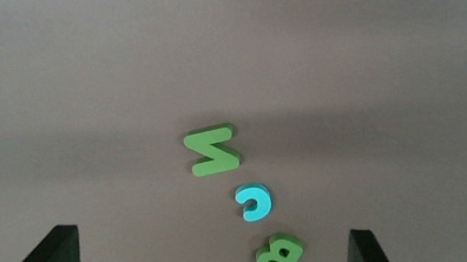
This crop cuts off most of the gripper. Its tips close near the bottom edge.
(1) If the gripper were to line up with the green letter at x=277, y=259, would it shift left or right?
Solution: Right.
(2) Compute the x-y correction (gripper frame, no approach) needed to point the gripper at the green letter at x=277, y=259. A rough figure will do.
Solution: 3 cm right and 8 cm down.
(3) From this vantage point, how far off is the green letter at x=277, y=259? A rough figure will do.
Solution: Approximately 32 cm.
